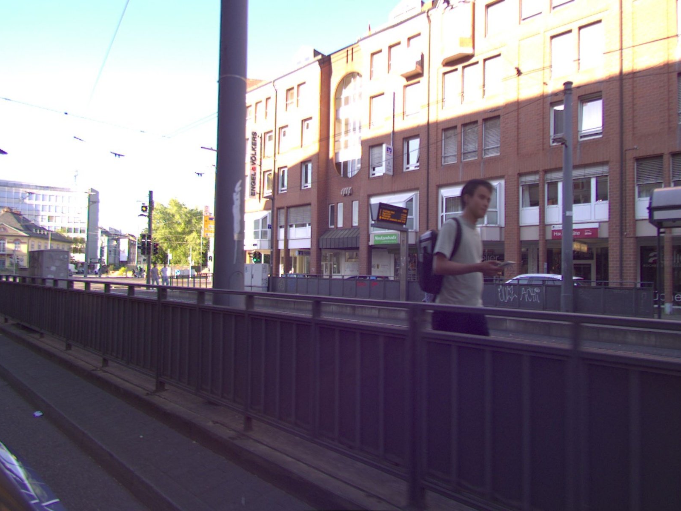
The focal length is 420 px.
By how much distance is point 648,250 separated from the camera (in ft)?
66.5

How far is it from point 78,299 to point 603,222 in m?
20.3

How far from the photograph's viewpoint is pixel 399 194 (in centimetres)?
2676

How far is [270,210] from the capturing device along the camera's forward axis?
35.5m

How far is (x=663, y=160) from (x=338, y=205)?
19.7m

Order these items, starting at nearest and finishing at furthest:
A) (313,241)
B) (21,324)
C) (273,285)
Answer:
(21,324) < (273,285) < (313,241)

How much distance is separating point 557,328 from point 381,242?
679 inches

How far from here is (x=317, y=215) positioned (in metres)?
31.6

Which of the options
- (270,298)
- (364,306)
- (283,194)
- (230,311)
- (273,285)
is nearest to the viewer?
(364,306)

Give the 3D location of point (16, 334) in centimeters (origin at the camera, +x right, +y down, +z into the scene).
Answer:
(-554, 130, 742)

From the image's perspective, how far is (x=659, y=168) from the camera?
1773 cm

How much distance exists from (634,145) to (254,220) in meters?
26.9

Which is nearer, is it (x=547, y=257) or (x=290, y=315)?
(x=290, y=315)

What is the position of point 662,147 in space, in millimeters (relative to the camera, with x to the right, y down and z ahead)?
(13409, -4379, 17283)

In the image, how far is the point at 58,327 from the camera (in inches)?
246

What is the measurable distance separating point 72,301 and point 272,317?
7.83 meters

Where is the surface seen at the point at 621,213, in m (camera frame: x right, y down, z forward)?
(12.30, -1.78, 18.27)

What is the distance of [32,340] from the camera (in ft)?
22.1

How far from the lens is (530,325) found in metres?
9.92

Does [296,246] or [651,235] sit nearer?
[651,235]

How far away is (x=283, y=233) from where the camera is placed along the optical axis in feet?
113

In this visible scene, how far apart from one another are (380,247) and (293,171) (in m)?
10.1
